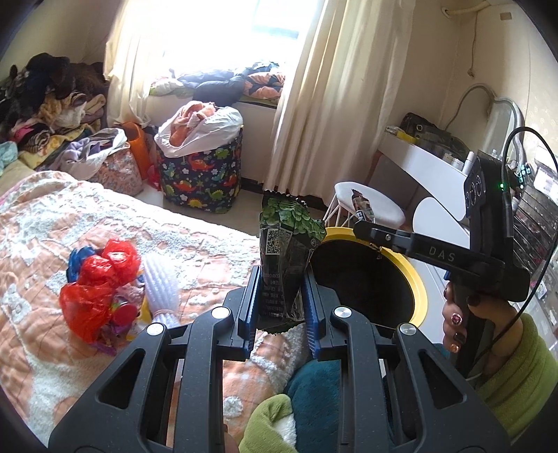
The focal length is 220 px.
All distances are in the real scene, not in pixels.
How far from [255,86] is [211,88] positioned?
11.38 inches

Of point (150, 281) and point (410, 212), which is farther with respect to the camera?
point (410, 212)

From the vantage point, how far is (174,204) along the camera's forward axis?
1.22 metres

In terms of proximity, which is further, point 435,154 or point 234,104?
point 234,104

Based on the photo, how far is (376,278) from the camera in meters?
0.45

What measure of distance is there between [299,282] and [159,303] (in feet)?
0.53

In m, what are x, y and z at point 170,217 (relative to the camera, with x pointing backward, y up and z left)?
(-0.383, 0.009, 0.213)

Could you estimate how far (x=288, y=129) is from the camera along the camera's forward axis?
1175 millimetres

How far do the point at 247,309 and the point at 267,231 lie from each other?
0.127ft

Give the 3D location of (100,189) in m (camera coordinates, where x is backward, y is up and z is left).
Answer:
(-0.382, 0.078, 0.431)

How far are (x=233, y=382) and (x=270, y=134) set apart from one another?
4.481ft

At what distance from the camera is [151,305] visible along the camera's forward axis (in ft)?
0.60

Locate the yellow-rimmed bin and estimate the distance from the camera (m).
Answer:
[419, 289], 0.345 m

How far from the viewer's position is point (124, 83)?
3.297ft

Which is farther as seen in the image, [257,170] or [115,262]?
[257,170]

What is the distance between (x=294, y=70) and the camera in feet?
3.23

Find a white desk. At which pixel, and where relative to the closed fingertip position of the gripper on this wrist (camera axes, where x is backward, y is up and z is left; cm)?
(425, 160), offset (-60.4, 29.5, -62.9)

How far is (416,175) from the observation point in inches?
31.51

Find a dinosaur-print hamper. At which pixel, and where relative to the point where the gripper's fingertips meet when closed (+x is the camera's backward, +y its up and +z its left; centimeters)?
(199, 174), offset (-94.7, 28.6, 42.5)

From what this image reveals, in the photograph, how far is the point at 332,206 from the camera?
0.96 m
